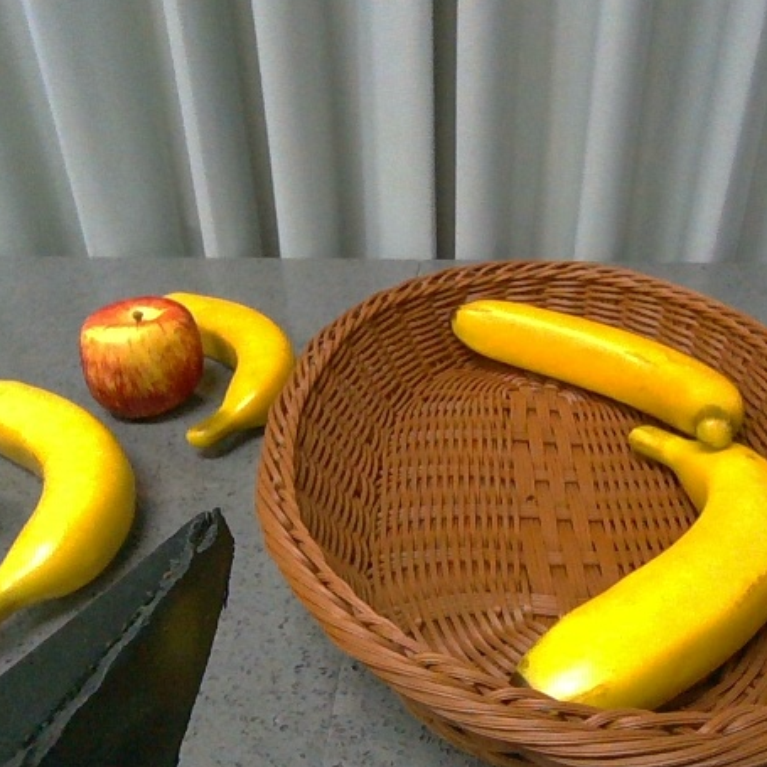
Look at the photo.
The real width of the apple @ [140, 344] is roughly 6.7 cm.
